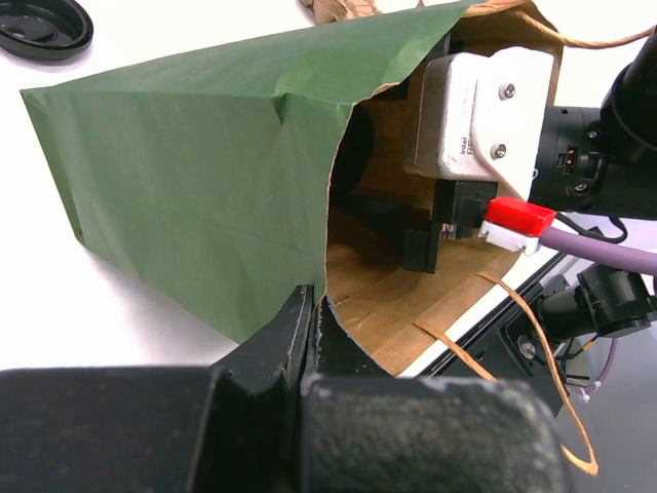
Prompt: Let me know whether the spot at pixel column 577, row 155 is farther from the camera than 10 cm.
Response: Yes.

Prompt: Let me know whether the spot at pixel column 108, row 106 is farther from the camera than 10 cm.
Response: Yes.

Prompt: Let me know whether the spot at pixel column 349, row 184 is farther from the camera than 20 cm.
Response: Yes.

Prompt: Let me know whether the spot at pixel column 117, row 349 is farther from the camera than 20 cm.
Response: Yes.

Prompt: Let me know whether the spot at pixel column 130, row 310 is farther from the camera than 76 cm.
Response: No.

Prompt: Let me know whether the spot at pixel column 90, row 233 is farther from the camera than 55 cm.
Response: No.

